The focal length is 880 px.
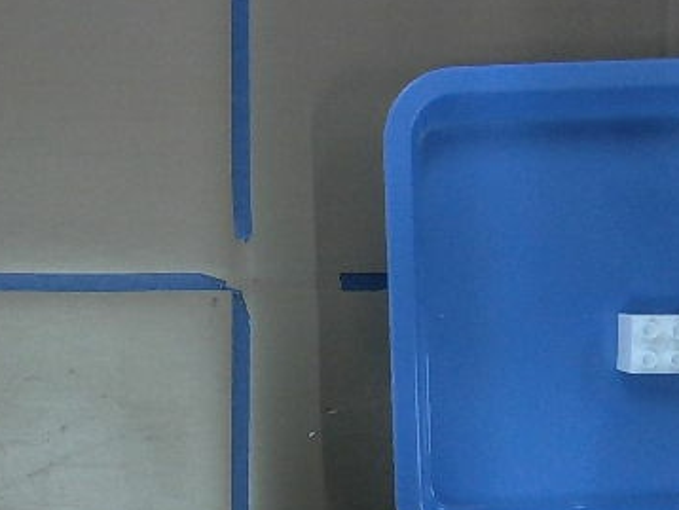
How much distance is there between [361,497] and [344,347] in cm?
8.8

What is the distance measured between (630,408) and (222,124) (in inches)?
11.16

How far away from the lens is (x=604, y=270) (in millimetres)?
517

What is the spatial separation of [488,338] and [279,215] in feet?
0.452

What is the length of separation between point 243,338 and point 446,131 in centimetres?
16.3

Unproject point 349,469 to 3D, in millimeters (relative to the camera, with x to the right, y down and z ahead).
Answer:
(6, 123, 502)

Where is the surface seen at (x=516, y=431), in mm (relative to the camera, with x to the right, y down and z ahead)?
(101, 101, 511)

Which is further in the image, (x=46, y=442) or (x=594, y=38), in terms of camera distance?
(x=594, y=38)

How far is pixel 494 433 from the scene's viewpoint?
20.04 inches

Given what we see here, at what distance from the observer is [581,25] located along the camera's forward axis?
0.519 m

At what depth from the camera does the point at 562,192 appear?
515mm

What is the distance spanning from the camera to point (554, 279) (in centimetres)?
51.4

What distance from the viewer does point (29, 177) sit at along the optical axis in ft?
1.599

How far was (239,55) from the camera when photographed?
1.642 feet

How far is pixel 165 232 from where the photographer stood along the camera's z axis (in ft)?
1.622

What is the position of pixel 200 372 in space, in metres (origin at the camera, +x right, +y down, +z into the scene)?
(-0.079, 0.067, 0.495)

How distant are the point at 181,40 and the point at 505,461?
30.2 cm

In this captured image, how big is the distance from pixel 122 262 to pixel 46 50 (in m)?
0.126

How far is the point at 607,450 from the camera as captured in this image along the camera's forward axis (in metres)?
0.516
